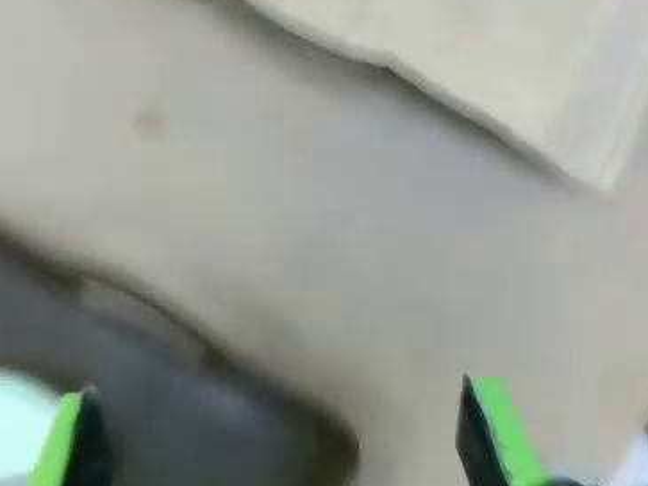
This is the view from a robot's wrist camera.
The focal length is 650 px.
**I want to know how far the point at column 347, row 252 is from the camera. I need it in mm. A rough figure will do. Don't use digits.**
three hundred sixty-two millimetres

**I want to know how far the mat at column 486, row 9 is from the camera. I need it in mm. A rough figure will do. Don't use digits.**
three hundred fifty-one millimetres

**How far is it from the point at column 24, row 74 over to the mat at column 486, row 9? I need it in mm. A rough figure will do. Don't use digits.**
two hundred seventy-seven millimetres

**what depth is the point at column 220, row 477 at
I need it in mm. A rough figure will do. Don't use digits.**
three hundred fifty-nine millimetres

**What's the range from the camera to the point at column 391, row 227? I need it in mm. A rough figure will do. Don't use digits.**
three hundred sixty-three millimetres

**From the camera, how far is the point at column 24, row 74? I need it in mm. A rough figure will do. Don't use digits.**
three hundred fifty-three millimetres

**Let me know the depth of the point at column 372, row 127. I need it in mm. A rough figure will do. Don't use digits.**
three hundred sixty-one millimetres

